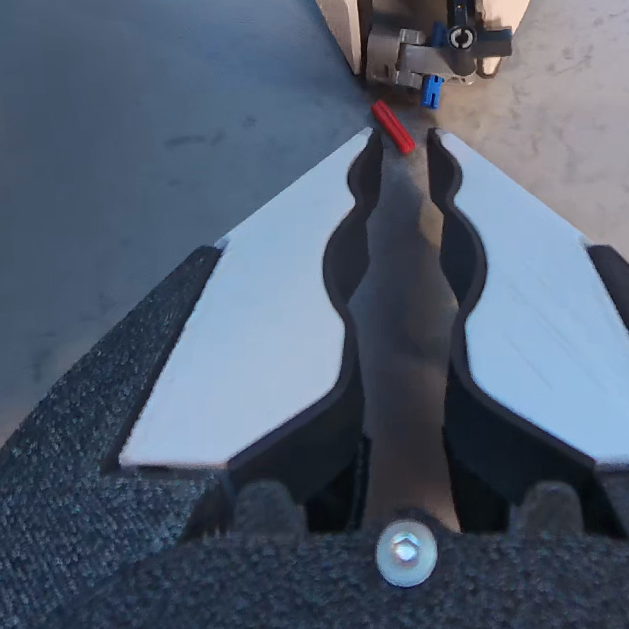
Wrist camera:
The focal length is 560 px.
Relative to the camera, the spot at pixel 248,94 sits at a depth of 16 cm.
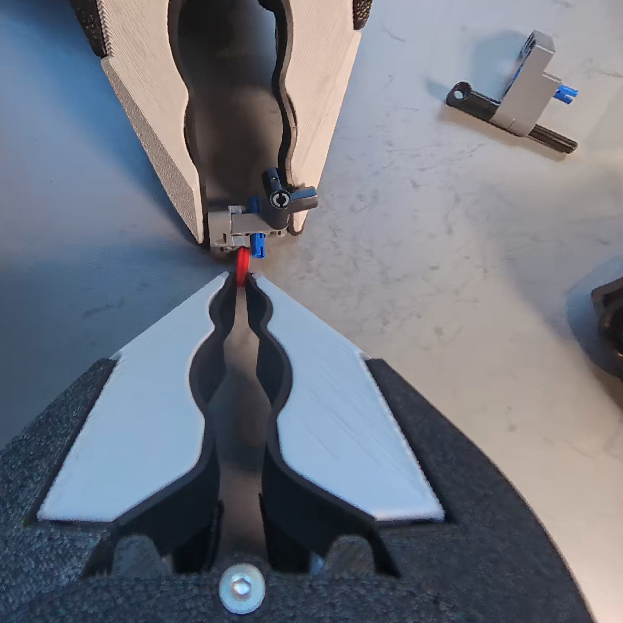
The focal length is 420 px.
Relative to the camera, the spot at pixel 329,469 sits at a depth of 7 cm.
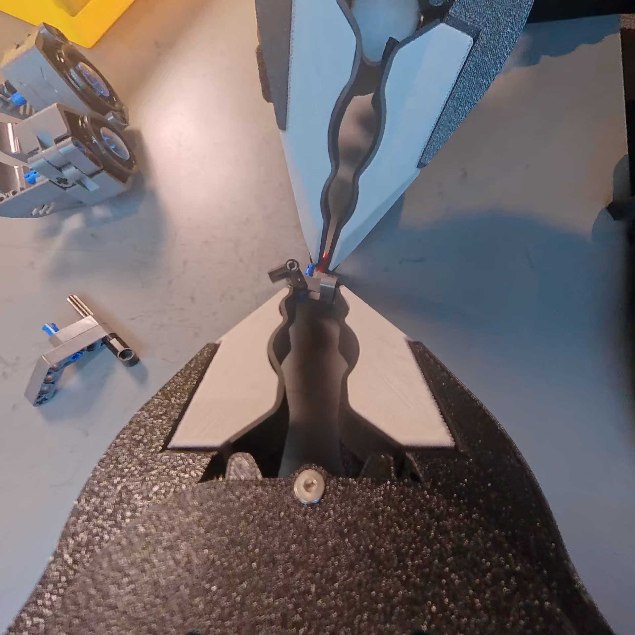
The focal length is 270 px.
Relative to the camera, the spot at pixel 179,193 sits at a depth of 17 cm.
